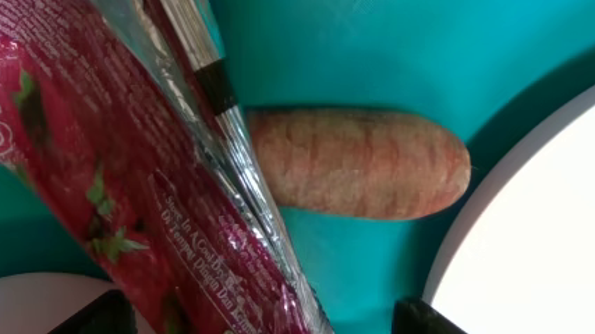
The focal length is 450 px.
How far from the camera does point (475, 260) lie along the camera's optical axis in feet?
0.429

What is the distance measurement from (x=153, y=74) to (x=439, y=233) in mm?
102

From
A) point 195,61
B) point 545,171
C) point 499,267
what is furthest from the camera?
point 499,267

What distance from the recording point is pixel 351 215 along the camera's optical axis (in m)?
0.113

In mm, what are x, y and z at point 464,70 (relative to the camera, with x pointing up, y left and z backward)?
(26, -45, -125)

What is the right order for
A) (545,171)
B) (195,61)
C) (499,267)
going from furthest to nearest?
(499,267) → (545,171) → (195,61)

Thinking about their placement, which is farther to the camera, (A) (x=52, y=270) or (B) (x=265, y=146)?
(A) (x=52, y=270)

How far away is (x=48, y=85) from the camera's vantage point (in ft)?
0.275

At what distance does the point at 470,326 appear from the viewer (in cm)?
14.8

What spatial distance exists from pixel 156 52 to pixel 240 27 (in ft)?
0.121

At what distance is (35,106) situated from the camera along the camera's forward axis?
0.283ft

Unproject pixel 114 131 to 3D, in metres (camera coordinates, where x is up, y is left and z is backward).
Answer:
(0.007, 0.035, -0.084)

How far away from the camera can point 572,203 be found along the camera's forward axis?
138 mm

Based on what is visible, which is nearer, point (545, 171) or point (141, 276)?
point (141, 276)

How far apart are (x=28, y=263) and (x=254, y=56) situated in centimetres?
9.3

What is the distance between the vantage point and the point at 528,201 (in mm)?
130

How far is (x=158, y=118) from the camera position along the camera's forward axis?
83mm

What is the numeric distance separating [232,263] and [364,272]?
0.225 feet

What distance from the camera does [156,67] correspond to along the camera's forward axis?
0.082 metres

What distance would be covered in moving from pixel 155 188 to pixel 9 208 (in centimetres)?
6.9

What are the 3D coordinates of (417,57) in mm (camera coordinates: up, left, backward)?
(29, -32, -122)

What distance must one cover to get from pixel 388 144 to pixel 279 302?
0.141 feet

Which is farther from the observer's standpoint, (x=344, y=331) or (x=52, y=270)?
(x=344, y=331)
